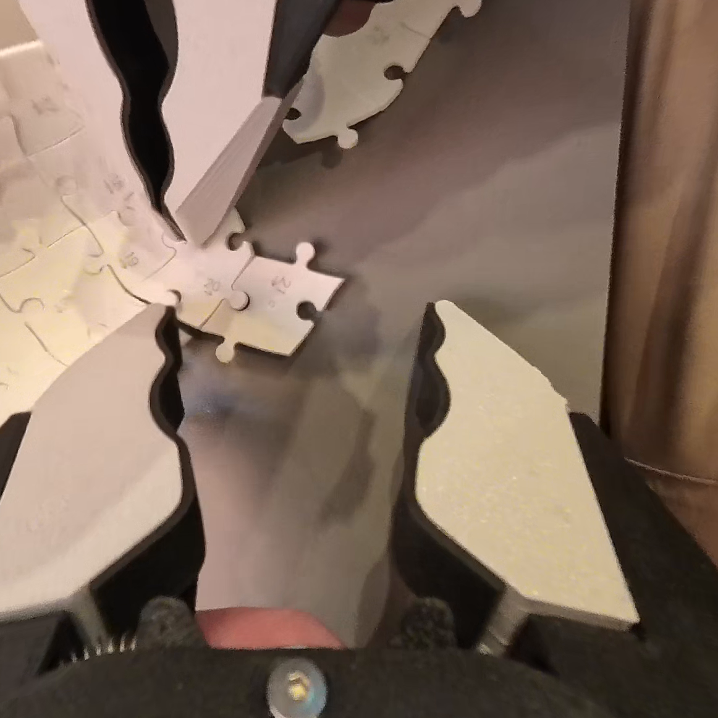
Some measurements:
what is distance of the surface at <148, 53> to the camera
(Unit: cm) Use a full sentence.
The estimated depth of the surface at <148, 53> from the camera is 10.0 centimeters.
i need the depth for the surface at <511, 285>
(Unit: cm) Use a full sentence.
The range from the camera to the surface at <511, 285> is 14.7 centimeters.
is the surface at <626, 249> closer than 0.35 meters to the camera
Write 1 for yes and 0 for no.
1
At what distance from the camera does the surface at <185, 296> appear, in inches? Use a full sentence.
The surface at <185, 296> has a depth from the camera of 5.7 inches.
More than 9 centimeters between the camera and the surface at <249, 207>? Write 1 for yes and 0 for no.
1
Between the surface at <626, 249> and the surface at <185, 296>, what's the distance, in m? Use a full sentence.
A string stretched from the surface at <626, 249> to the surface at <185, 296> would measure 0.134 meters.
